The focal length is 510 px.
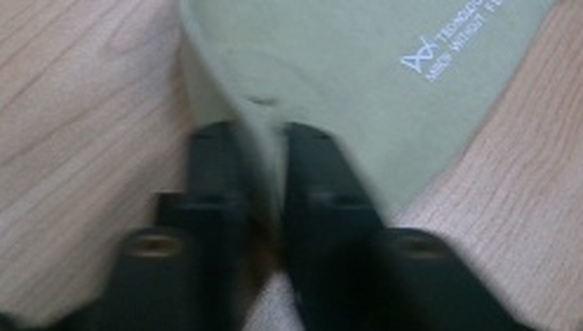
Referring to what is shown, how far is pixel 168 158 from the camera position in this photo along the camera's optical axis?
0.364ft

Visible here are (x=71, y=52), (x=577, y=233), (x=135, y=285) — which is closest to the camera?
(x=135, y=285)

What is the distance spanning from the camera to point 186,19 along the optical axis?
0.350 ft

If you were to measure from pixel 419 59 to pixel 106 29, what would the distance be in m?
0.076

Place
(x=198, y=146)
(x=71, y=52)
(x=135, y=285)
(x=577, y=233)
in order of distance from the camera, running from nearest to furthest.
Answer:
1. (x=135, y=285)
2. (x=198, y=146)
3. (x=71, y=52)
4. (x=577, y=233)

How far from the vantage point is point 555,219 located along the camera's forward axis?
0.450 feet

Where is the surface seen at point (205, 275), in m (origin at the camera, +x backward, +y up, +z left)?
(-0.073, -0.016, 0.012)

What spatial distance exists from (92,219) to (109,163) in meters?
0.013

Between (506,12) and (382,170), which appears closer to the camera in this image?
(382,170)

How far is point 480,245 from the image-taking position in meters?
0.128

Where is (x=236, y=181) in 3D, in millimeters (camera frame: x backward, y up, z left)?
(-83, -3, 9)

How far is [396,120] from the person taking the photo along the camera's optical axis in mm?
116

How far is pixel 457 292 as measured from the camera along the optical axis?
6.6 cm

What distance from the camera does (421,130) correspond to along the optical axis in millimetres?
117

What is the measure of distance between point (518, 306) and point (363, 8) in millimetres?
79

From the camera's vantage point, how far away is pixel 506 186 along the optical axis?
0.446 feet

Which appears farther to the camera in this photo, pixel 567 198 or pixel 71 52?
pixel 567 198

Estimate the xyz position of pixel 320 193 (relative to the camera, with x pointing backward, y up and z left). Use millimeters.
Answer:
(-80, -4, -4)

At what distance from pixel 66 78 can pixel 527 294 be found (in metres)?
0.117

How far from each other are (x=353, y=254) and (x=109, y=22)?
3.22 inches

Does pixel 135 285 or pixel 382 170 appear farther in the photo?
pixel 382 170

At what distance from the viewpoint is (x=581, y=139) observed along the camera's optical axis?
0.149m

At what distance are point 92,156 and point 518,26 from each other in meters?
0.117
